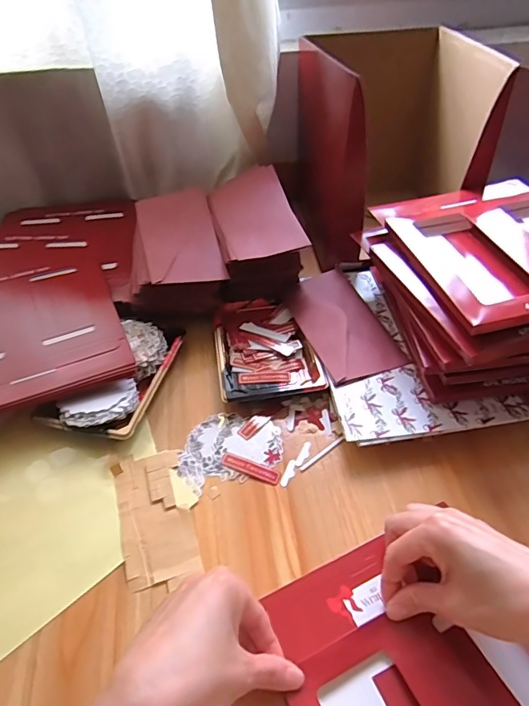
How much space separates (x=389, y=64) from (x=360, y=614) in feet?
2.367

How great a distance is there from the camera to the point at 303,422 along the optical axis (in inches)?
19.16

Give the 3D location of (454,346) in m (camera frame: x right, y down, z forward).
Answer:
(0.168, -0.006, 0.416)

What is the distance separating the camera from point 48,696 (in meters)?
0.330

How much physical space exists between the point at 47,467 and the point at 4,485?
0.041 meters

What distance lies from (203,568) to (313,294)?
0.340 m

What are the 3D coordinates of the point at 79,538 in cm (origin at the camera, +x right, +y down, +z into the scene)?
(-16.2, 16.3, 41.2)

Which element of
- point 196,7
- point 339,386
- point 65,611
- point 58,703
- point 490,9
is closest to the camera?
point 58,703

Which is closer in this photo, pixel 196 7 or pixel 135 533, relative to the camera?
pixel 135 533

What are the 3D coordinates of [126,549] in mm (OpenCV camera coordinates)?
(-118, 168, 400)

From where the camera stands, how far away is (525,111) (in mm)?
690

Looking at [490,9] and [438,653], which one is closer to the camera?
[438,653]

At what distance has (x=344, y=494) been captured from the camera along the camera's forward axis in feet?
1.408

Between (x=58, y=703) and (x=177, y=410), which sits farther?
(x=177, y=410)

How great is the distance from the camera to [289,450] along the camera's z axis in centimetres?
46.6

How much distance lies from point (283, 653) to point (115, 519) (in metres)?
0.183

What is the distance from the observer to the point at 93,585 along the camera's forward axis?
0.382 m

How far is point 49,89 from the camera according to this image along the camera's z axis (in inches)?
25.13

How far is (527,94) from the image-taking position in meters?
0.669

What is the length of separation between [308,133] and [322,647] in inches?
25.87

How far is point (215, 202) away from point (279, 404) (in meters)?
0.301

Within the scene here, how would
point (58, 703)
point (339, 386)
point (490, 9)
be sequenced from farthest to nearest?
point (490, 9) → point (339, 386) → point (58, 703)

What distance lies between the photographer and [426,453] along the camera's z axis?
45.9 centimetres
